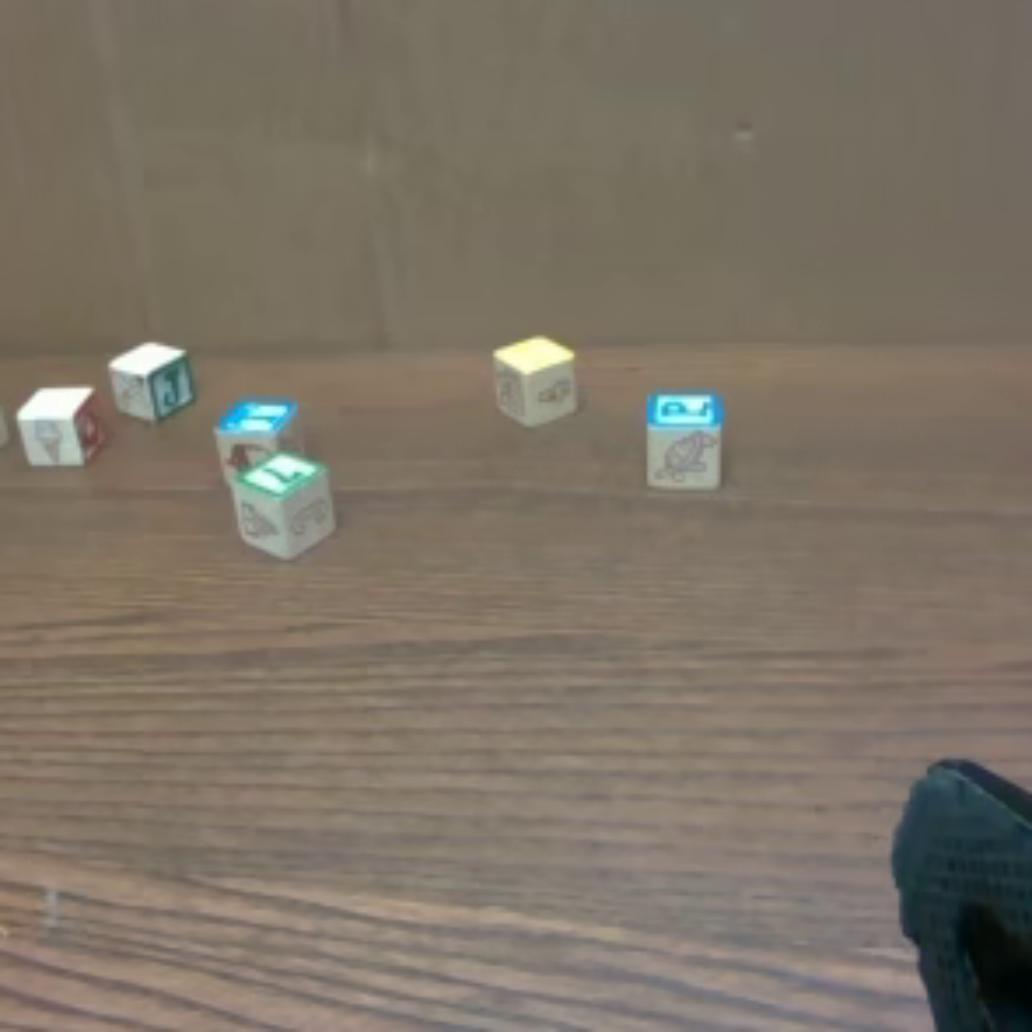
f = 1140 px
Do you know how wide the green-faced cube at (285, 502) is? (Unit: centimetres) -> 3.9
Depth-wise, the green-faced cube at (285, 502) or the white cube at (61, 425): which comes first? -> green-faced cube
